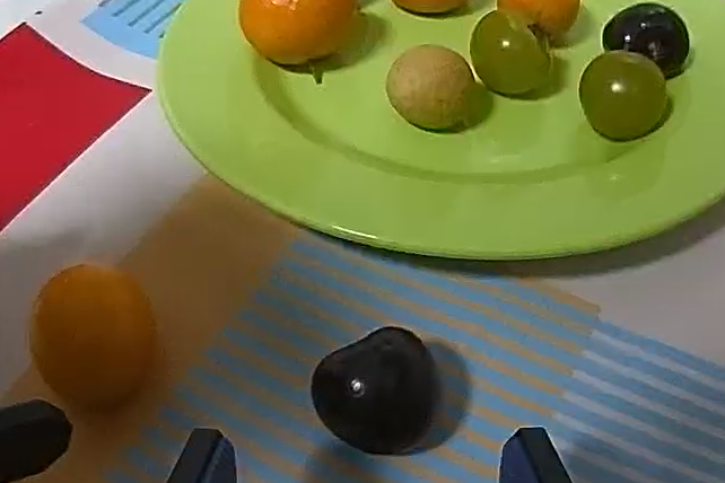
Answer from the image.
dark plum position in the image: x=375, y=388
